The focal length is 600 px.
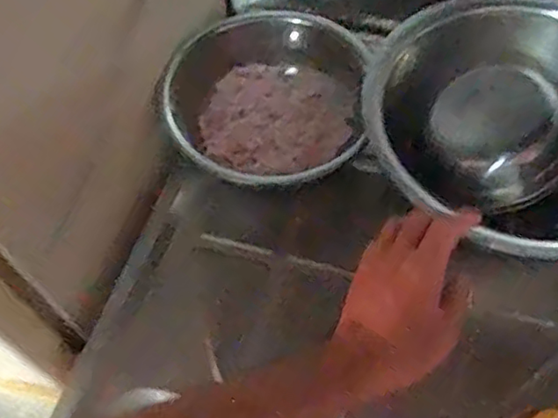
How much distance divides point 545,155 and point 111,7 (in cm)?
44.2

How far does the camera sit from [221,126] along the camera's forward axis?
0.694 metres

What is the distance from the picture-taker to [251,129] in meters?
0.693

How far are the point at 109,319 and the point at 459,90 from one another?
43.9 cm

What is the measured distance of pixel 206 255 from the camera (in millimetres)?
636

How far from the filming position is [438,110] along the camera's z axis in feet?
2.156

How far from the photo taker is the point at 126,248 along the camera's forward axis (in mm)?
655

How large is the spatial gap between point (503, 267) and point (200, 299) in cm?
32.6

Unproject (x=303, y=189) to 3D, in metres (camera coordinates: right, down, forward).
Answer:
(0.029, -0.020, 0.657)

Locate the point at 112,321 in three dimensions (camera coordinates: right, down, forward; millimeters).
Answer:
(-164, 114, 609)

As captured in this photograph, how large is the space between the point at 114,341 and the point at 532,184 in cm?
44.6

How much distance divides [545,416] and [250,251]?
33.1 centimetres

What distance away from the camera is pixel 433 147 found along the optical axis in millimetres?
648

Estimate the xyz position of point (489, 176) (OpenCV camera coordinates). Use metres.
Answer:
(0.219, -0.033, 0.607)

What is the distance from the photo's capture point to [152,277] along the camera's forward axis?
626 millimetres

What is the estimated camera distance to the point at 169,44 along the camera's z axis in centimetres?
69.2

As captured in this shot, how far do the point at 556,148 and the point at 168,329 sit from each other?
430mm

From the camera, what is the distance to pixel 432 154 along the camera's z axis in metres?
0.646
